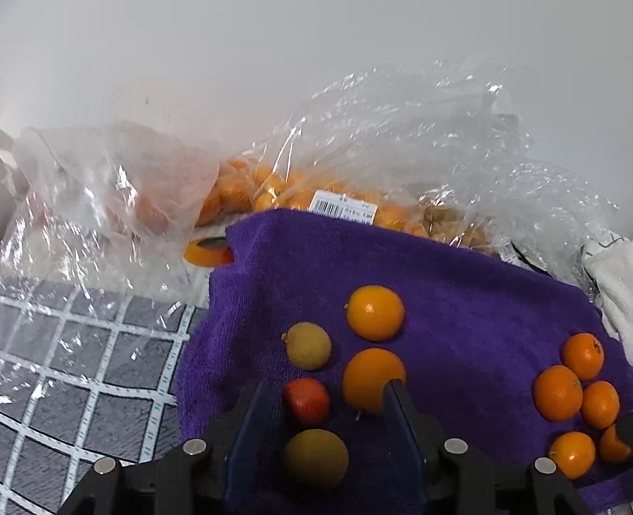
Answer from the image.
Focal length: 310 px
The z-distance from the camera to the surface at 498,501 is 5.2 centimetres.
Relative to the camera, the surface at 526,295 sits at a depth of 24.8 centimetres.
Judging by eye, the surface at 185,111 is 31.6 centimetres from the camera.
Measured from the camera, the closer of the surface at 139,254 and the surface at 148,428 is the surface at 148,428.
